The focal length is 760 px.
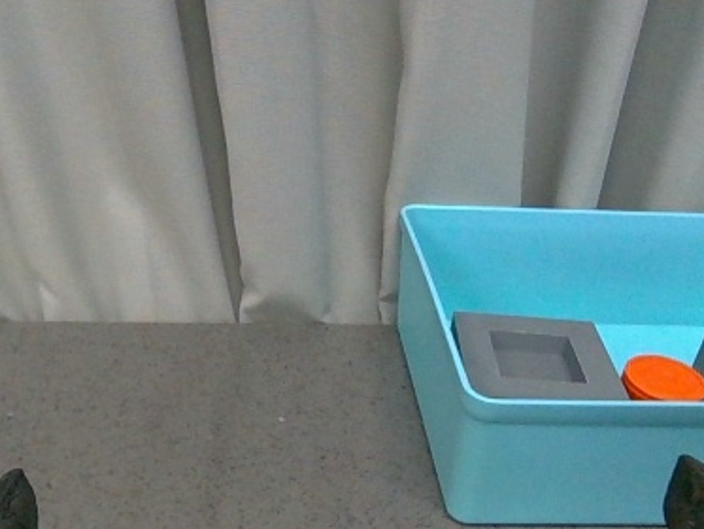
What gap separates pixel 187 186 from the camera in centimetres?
55.2

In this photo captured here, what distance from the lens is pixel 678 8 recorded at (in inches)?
22.66

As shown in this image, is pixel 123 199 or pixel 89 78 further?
pixel 123 199

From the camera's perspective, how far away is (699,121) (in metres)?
0.604

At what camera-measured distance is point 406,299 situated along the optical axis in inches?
22.44

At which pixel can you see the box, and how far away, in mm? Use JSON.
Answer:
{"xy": [614, 452], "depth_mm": 413}

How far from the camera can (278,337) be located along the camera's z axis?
1.987ft

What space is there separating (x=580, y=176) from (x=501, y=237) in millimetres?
72

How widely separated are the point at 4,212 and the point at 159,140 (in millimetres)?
139

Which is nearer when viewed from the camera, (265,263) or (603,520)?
(603,520)

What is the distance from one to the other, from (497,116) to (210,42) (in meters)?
0.206

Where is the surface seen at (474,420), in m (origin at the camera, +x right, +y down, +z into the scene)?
(0.064, 0.082, 0.396)

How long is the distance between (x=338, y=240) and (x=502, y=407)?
0.257 m

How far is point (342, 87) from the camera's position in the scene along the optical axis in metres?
0.553

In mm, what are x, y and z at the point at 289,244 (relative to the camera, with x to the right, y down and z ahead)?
(-48, -14, 573)

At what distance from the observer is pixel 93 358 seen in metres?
0.560

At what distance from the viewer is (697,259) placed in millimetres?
642

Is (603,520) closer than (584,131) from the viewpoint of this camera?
Yes
